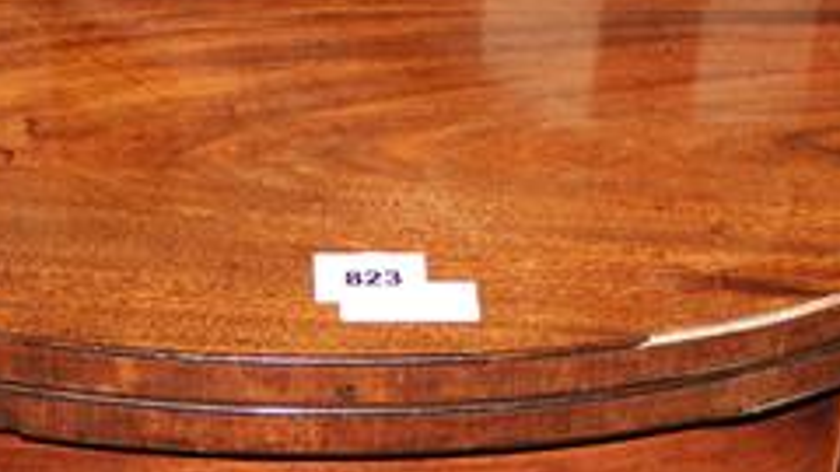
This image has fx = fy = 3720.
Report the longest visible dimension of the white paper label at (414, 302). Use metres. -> Best guess, 0.063 metres.
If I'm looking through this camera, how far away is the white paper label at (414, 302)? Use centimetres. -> 167.8 centimetres, roughly.
